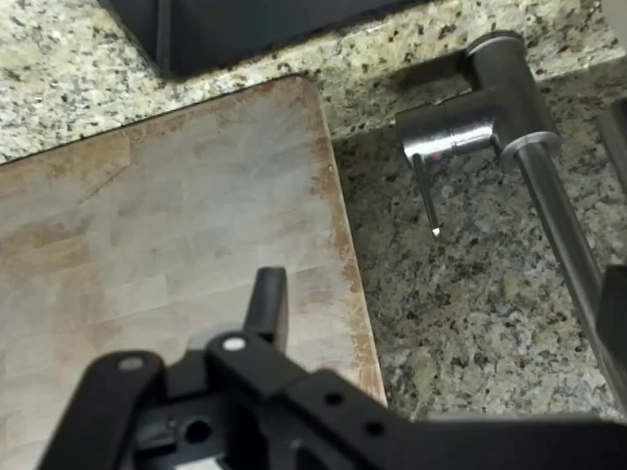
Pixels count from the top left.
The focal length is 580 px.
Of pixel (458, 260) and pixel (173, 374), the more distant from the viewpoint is pixel (458, 260).
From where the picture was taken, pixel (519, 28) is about 46.7 centimeters away.
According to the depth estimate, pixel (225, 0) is 51.8 centimeters from the camera.
